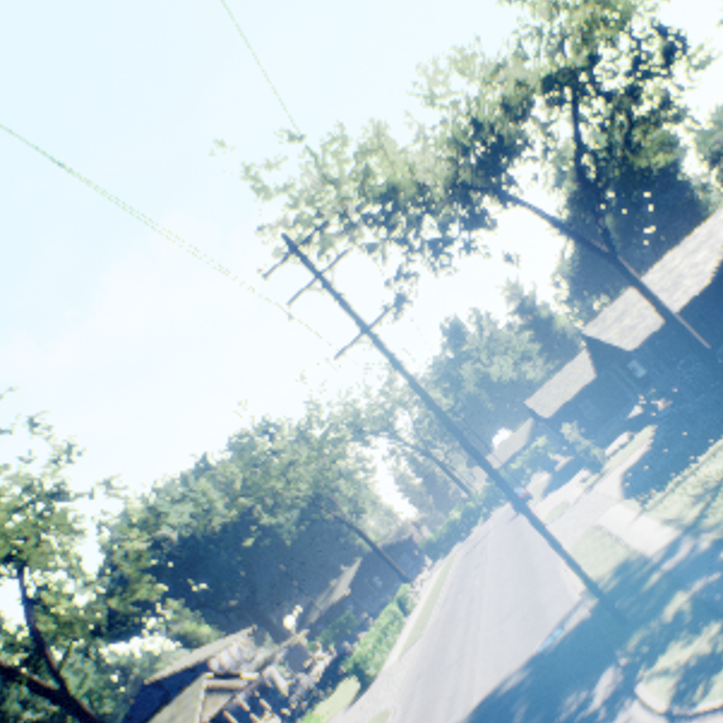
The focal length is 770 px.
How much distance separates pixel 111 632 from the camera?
103 ft

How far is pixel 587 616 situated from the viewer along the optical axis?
19806mm

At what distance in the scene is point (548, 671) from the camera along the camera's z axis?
59.6 ft

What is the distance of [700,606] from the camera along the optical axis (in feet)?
45.2

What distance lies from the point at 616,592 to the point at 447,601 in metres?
29.6

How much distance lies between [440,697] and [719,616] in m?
14.6

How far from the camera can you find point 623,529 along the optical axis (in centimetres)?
2517

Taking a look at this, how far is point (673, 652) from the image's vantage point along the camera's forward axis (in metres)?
12.9

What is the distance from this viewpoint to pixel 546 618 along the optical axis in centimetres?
2316

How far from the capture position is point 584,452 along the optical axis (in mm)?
43627

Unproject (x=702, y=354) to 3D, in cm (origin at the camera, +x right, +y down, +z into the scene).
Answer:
(1152, -15, 2454)

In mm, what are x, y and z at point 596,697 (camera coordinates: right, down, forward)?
(4710, 6736, 14219)

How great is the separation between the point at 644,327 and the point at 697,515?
13333 mm

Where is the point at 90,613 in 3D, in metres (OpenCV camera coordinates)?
(-9.96, 9.70, 29.85)

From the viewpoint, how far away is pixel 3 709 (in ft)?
240
